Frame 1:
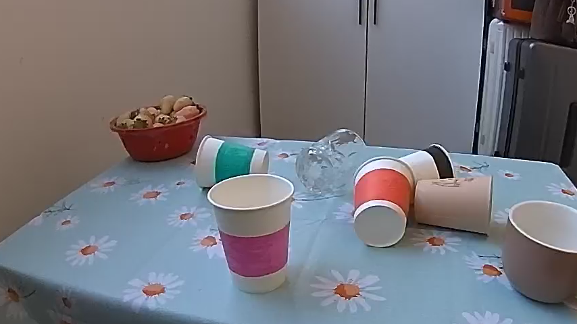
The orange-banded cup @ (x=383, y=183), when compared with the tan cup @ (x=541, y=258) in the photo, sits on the left.
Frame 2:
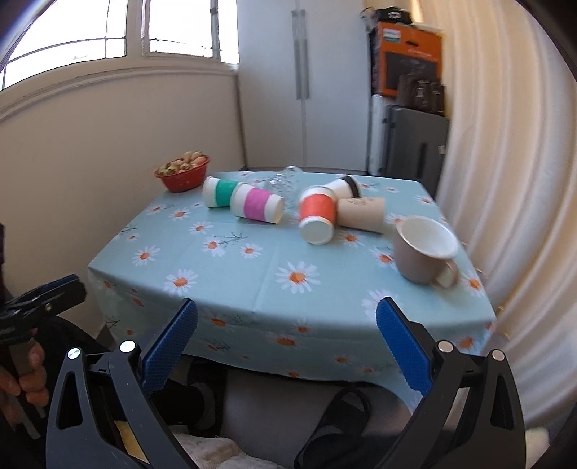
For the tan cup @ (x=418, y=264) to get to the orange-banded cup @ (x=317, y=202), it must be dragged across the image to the left.
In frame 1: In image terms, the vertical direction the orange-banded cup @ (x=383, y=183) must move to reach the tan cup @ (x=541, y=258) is down.
